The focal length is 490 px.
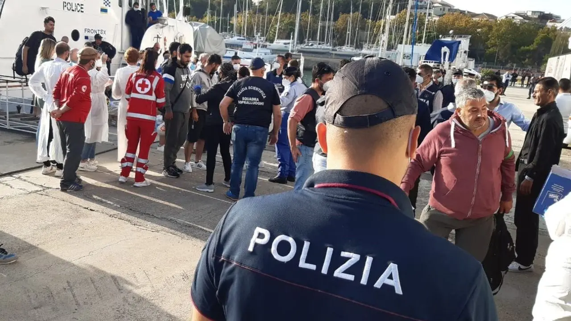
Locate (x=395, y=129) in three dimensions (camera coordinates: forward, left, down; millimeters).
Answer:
(1424, -324, -91)

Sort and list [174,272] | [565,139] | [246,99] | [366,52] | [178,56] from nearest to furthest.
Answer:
[174,272] → [246,99] → [178,56] → [565,139] → [366,52]

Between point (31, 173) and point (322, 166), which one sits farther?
point (31, 173)

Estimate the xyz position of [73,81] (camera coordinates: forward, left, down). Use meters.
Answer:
(6.23, 2.73, -1.01)

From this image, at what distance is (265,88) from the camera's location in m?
6.32

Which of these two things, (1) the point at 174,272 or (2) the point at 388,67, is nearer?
(2) the point at 388,67

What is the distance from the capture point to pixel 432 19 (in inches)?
3056

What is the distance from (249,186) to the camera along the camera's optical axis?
6613 mm

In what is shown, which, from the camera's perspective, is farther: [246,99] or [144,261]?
[246,99]

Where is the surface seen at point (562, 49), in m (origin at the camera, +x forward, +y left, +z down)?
(16.00, -9.13, -3.67)

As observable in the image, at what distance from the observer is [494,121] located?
3.86m

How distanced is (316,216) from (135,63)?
661cm

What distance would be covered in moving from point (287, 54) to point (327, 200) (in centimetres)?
1133

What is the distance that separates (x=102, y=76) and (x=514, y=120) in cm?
567

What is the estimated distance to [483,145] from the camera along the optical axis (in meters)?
3.76

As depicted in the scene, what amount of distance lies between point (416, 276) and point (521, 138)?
14.3m

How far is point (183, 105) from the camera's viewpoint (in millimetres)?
7707

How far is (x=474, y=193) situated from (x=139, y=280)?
290cm

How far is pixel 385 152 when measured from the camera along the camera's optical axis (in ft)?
4.62

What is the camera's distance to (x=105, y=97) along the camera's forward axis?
773cm

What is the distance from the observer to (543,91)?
480 centimetres

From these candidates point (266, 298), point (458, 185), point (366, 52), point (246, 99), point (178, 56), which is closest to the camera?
point (266, 298)

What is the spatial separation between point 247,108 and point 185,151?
84.3 inches
